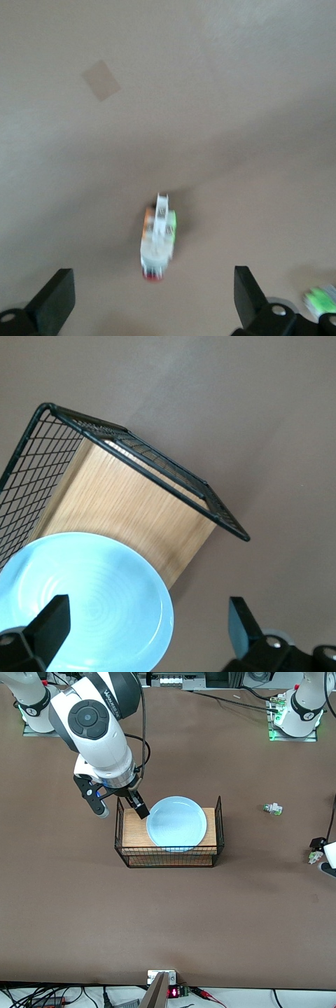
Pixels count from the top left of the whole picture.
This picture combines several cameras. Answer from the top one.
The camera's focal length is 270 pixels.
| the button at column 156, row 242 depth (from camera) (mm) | 255 |
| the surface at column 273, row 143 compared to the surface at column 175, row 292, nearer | surface at column 273, row 143 |
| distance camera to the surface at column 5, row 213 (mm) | 277 |
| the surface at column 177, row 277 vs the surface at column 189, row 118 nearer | surface at column 189, row 118 |
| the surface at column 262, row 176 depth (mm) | 271 |
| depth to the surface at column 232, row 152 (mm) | 263 |
